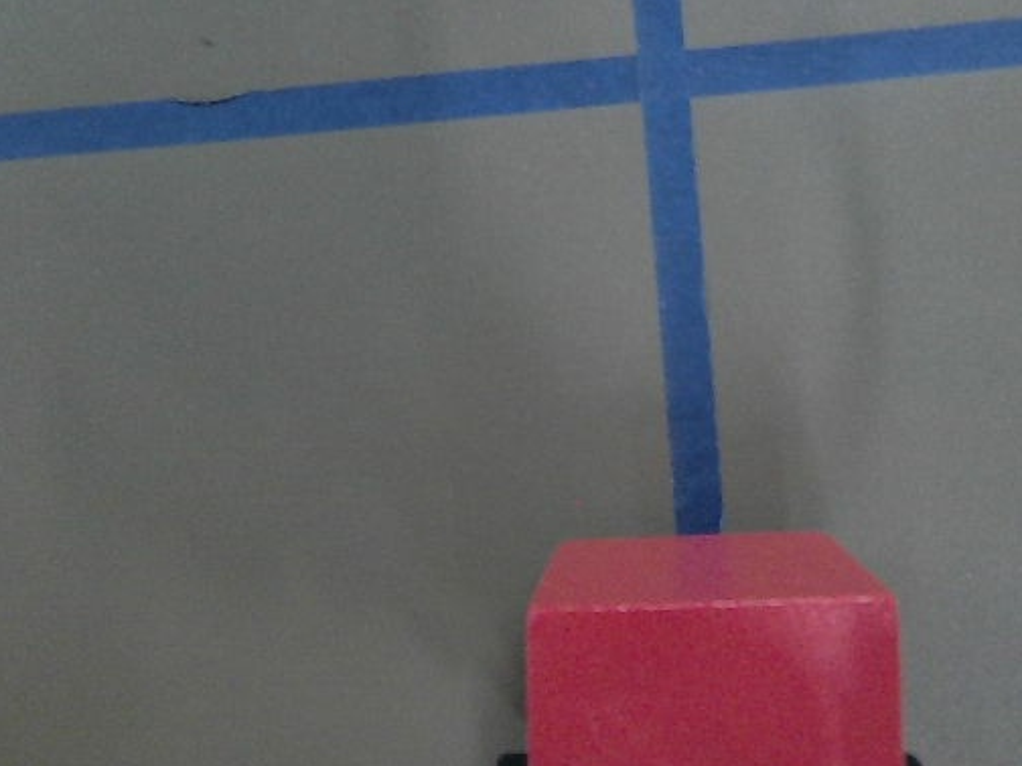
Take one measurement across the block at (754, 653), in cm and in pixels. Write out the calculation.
True size ~ 5.2 cm
Edges: (528, 653), (897, 653)
Apparent size = 897 - 528 = 369 px
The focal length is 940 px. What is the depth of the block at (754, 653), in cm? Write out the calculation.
Distance from the camera = focal length * true size / apparent size = 940 * 5.2 / 369 = 13.2 cm
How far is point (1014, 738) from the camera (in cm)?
18.6
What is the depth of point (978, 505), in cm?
18.8
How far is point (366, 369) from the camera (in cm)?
19.5
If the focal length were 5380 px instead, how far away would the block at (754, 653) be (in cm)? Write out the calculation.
Distance from the camera = focal length * true size / apparent size = 5380 * 5.2 / 369 = 75.8 cm
